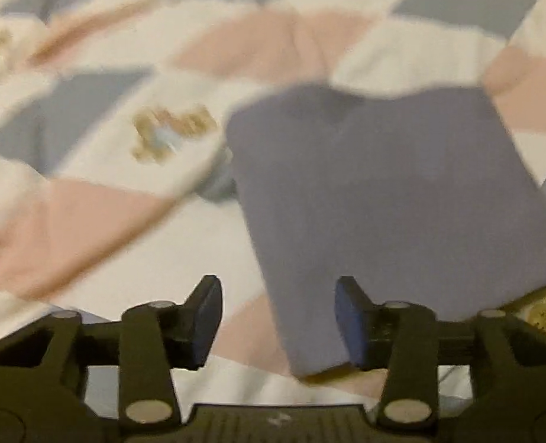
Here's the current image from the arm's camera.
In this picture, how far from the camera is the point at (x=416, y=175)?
About 12.2 inches
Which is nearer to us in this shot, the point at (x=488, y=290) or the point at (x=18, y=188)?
The point at (x=488, y=290)
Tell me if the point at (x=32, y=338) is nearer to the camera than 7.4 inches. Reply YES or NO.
YES
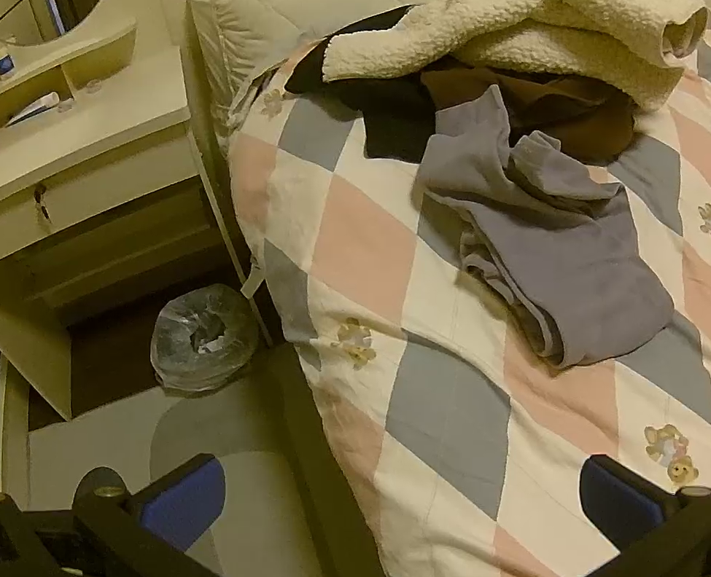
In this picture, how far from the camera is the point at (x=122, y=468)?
About 43.5 inches
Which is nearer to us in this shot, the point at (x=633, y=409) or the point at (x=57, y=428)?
The point at (x=633, y=409)
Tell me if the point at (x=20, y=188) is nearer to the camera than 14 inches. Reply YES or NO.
NO
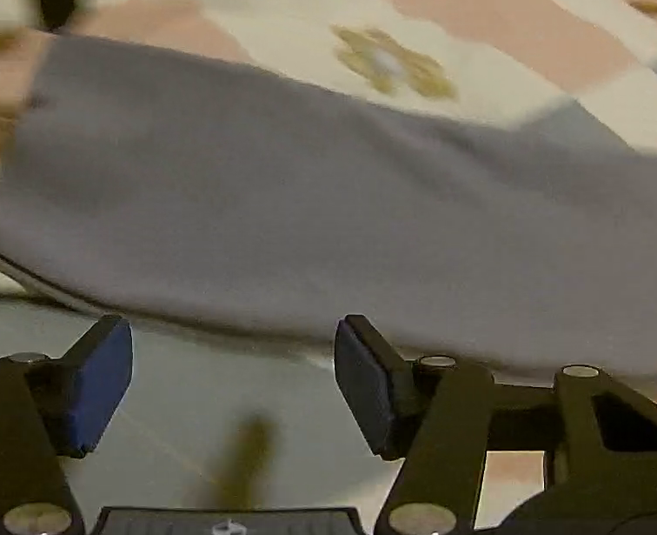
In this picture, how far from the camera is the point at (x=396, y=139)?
About 10.9 inches
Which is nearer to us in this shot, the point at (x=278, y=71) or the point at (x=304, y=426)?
The point at (x=304, y=426)
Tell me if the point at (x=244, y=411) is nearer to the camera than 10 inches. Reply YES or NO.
YES
